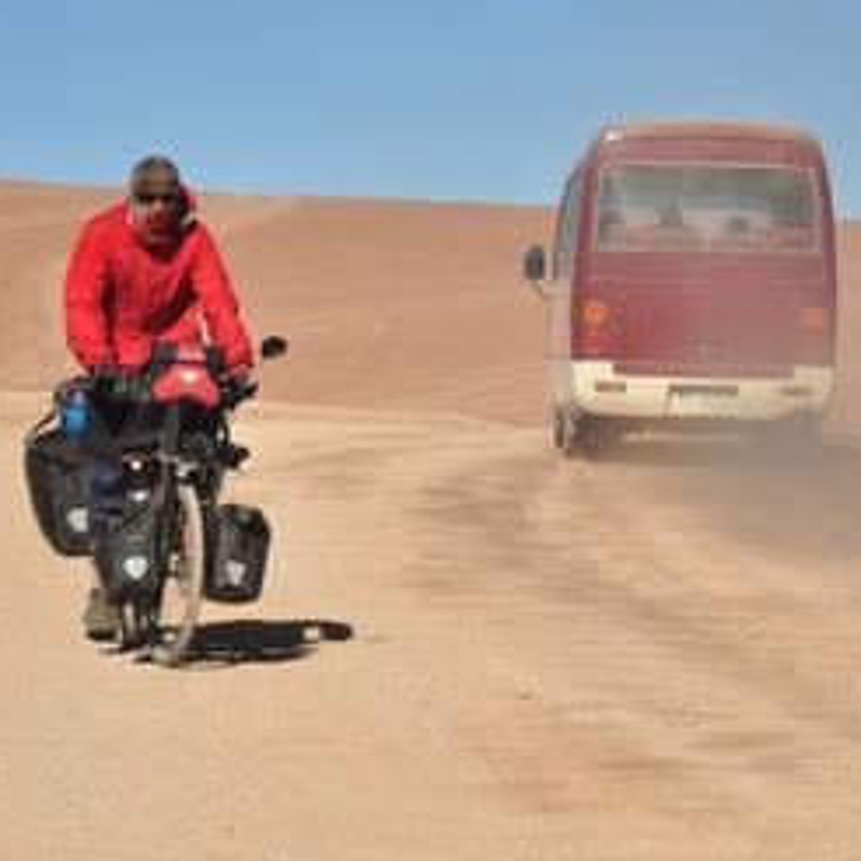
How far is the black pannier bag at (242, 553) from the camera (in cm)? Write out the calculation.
Edge pixels: (240, 503), (237, 604)
Physical size ≈ 36.0 cm
Apparent size = √((240 − 237)² + (604 − 503)²) = 101 px
Focal length ≈ 4620 px
Depth = focal length × physical size / apparent size = 4620 × 36.0 / 101 = 1646.7 cm
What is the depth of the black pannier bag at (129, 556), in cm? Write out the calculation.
Edge pixels: (126, 498), (126, 602)
Physical size ≈ 36.9 cm
Apparent size = 602 − 498 = 104 px
Depth = focal length × physical size / apparent size = 4620 × 36.9 / 104 = 1639.2 cm
